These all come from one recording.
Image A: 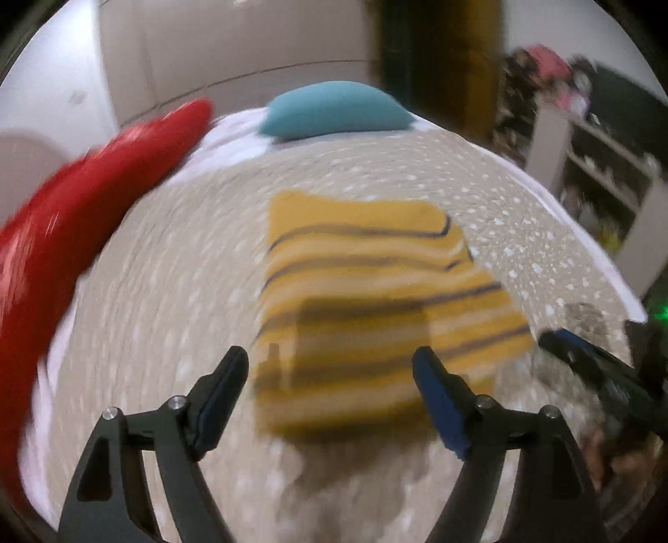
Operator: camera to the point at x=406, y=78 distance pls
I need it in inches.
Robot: 88.3
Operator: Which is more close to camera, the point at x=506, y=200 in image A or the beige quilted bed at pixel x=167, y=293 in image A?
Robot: beige quilted bed at pixel x=167, y=293 in image A
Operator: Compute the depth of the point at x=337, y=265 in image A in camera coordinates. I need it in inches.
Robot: 8.2
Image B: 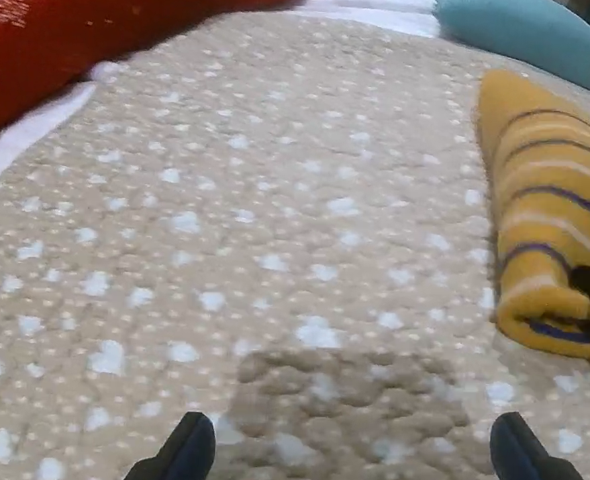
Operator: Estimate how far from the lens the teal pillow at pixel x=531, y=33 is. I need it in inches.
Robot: 23.8
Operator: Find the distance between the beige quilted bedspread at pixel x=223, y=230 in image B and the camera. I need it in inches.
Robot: 8.9
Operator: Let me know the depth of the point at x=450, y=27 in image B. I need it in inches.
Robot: 26.1
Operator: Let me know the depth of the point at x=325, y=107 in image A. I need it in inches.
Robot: 22.2
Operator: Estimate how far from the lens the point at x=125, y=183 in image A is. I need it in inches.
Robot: 16.6
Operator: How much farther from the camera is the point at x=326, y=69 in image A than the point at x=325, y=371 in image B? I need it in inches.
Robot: 51.5
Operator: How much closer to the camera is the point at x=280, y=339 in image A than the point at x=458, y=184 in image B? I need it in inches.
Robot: 4.1
